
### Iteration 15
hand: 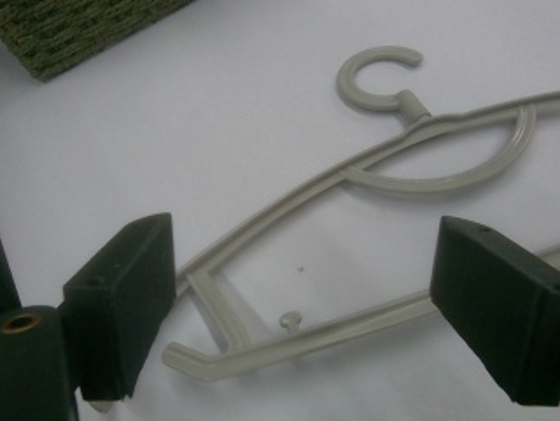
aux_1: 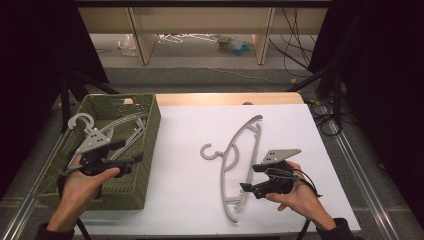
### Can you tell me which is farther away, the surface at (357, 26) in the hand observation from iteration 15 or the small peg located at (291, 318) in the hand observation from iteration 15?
The surface at (357, 26) in the hand observation from iteration 15.

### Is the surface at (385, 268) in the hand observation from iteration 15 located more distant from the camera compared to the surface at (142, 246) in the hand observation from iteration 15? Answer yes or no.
Yes.


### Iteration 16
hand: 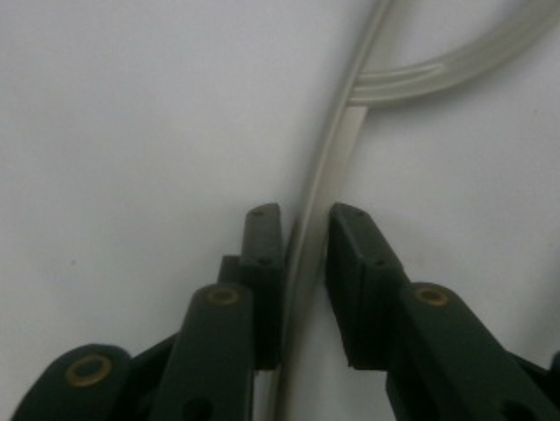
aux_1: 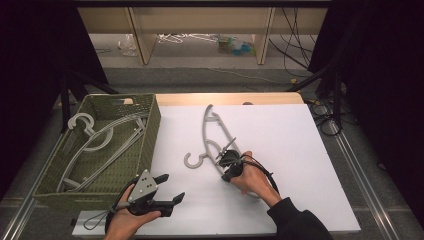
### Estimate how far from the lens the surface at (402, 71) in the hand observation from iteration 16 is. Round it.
11 cm.

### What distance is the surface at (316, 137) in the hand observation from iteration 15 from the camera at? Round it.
25 cm.

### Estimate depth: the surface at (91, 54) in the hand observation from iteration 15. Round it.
32 cm.

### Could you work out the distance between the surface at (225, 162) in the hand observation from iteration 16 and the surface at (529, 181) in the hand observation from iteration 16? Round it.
9 cm.

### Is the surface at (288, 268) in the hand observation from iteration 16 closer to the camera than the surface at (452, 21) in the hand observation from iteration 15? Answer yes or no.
Yes.

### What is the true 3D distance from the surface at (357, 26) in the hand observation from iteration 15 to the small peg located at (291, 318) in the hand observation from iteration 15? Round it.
23 cm.

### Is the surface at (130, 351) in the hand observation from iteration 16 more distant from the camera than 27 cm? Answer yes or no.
No.

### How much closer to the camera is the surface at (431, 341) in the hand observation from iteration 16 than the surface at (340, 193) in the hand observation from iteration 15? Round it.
17 cm.

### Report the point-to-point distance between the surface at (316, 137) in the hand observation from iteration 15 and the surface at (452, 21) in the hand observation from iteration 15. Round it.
15 cm.

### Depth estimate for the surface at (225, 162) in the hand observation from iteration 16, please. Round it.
12 cm.

